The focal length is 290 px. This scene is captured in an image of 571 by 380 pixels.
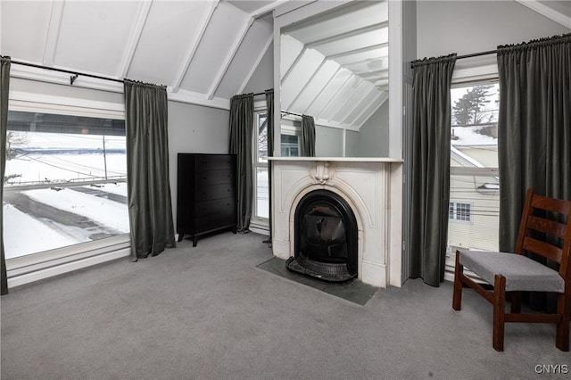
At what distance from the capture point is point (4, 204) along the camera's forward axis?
2.75m

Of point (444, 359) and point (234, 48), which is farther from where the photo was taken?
point (234, 48)

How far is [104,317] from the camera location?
2.22 meters

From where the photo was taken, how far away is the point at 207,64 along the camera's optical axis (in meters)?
3.90

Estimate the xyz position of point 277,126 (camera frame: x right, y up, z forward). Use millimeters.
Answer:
(-103, 777, 3541)

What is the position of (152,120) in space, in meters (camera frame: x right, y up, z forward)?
(-1.64, 0.85, 3.57)

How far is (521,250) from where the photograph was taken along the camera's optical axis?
2217 mm

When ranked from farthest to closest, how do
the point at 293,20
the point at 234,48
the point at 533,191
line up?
the point at 234,48 → the point at 293,20 → the point at 533,191

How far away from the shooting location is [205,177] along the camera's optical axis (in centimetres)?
400

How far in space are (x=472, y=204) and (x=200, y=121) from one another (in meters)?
3.63

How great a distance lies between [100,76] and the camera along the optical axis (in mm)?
3205

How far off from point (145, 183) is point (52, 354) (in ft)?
6.78

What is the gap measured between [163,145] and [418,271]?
3.29 metres

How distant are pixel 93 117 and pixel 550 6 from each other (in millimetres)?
4390

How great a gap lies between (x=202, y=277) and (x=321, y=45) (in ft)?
8.89

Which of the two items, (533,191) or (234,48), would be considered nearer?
(533,191)

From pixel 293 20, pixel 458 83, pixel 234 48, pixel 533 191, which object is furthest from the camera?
pixel 234 48

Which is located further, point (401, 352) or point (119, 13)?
point (119, 13)

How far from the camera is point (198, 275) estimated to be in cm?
300

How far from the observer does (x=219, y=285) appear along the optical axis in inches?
109

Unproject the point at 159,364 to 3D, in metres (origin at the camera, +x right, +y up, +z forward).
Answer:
(-0.75, -1.04, 1.73)

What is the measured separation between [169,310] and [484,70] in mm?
3352

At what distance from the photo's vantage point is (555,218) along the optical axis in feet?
7.36
